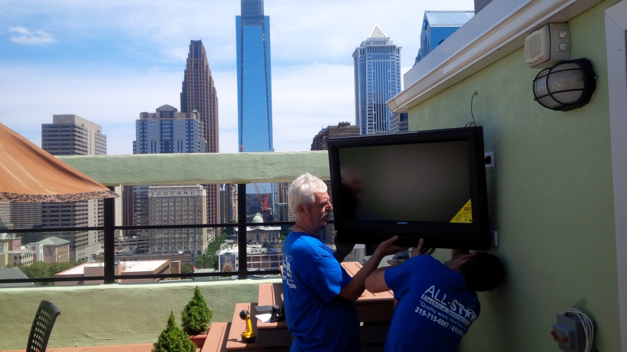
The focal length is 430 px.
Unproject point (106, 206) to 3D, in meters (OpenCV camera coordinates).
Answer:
(-2.51, 0.37, 5.20)

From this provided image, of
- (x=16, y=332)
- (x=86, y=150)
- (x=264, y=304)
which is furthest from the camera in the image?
(x=86, y=150)

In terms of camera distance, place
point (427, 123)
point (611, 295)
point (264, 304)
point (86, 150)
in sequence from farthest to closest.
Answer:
point (86, 150) → point (264, 304) → point (427, 123) → point (611, 295)

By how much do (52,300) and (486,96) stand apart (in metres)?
5.18

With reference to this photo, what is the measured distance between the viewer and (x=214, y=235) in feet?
18.0

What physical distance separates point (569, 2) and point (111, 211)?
515 cm

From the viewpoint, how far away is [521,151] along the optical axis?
1.84m

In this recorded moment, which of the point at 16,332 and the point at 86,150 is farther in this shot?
the point at 86,150

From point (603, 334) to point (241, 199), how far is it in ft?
14.3

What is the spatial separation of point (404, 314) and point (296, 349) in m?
0.68

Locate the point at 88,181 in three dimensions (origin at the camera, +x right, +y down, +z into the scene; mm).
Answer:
(-1778, 47, 3391)

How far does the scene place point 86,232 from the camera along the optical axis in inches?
207

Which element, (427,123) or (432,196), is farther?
(427,123)

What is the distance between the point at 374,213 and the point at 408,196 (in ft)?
0.73

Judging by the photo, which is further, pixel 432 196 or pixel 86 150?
pixel 86 150

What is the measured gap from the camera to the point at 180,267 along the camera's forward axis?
18.0 ft

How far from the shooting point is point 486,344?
7.53 feet

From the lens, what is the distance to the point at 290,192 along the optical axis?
219cm

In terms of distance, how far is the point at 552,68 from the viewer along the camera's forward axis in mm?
1479

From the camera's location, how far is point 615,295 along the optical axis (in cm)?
131

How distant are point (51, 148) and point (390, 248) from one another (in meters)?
18.8

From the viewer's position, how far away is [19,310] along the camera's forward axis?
499 cm

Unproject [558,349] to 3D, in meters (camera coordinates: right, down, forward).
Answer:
(0.92, 0.65, 1.62)
